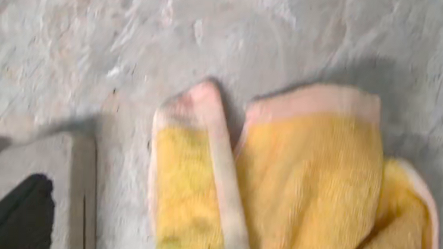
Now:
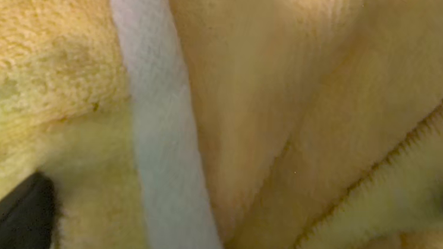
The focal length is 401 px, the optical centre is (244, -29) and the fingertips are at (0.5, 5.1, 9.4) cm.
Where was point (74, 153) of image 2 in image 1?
out of view
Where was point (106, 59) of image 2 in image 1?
[214, 225]
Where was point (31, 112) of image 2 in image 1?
out of view
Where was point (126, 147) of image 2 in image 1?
out of view
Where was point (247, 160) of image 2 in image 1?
out of view
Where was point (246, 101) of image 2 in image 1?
[270, 245]
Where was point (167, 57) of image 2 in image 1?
[239, 224]
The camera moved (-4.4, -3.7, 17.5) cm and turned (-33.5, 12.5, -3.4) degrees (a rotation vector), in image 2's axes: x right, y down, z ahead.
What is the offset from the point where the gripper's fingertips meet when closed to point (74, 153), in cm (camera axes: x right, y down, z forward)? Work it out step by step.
Match in image 1: out of view, so can't triangulate
Estimated depth ≈ 9.3 cm
Right of the camera ≈ -4.0 cm
Down from the camera ≈ 4.0 cm
From the fingertips = (right, down, depth) − fingertips = (-4.0, 4.0, 9.3) − (0.5, 5.1, 9.4) = (-4.5, -1.1, -0.1) cm
Between the fingers? maybe
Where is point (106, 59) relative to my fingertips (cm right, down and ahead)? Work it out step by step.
Match in image 1: (214, 225)
Lens distortion: small, but non-square pixels can throw off triangulation
Estimated depth ≈ 9.8 cm
Right of the camera = (x − centre x) × depth ÷ focal length = (106 − 244) × 9.8 ÷ 401 = -3.4 cm
Down from the camera = (y − centre y) × depth ÷ focal length = (59 − (-29)) × 9.8 ÷ 401 = 2.2 cm
From the fingertips = (right, down, depth) − fingertips = (-3.4, 2.2, 9.8) − (0.5, 5.1, 9.4) = (-3.9, -2.9, 0.4) cm
Between the fingers? no
